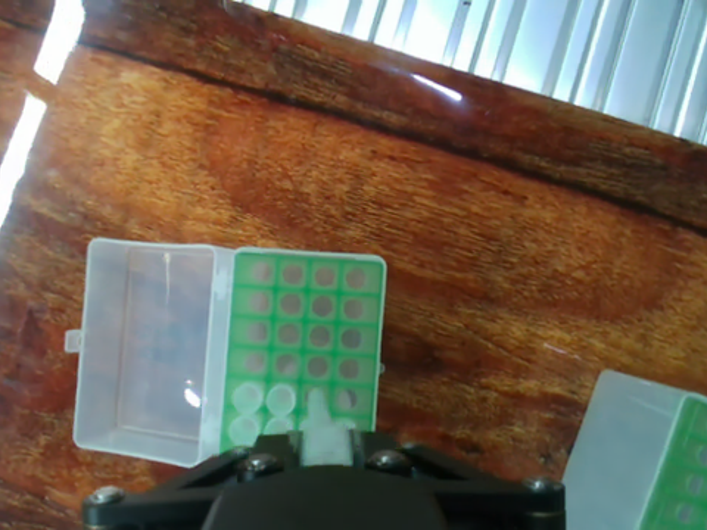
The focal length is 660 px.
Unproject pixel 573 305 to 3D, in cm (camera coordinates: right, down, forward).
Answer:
(16.6, 3.1, 50.9)

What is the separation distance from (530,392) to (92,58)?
41.6 cm

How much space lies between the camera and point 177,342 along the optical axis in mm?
440

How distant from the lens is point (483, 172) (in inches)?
20.00

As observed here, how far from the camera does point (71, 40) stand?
0.50 metres

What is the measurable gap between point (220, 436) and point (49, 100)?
0.30 m

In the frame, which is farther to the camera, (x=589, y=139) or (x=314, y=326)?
(x=589, y=139)

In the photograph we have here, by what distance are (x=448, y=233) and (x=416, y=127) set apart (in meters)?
0.08

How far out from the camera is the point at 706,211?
51.4 centimetres

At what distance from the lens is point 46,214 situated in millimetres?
495

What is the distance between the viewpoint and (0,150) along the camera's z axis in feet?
1.62

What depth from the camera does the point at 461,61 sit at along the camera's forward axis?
51.0 cm

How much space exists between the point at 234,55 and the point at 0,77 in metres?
0.18

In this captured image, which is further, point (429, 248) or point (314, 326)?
point (429, 248)

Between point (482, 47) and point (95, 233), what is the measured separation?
12.82 inches

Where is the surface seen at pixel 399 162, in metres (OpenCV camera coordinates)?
(0.035, -0.078, 0.506)

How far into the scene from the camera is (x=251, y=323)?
0.36m

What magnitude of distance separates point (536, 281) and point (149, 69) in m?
0.33

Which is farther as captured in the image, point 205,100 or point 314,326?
point 205,100

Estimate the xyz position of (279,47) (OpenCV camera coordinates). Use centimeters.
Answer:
(-5.7, -16.5, 50.4)

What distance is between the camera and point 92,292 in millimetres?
416
